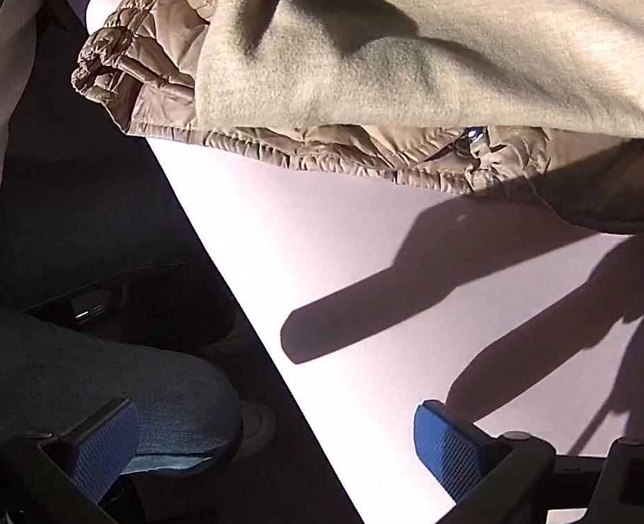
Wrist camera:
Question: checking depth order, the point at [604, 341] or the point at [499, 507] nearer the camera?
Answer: The point at [499, 507]

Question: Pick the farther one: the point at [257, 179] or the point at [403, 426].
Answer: The point at [257, 179]

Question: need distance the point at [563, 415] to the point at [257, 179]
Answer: About 168 mm

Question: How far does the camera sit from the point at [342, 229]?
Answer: About 225 mm

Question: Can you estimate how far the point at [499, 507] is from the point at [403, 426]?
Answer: About 119 mm

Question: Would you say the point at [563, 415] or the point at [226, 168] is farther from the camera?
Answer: The point at [226, 168]

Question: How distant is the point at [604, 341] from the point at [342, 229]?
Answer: About 127 mm

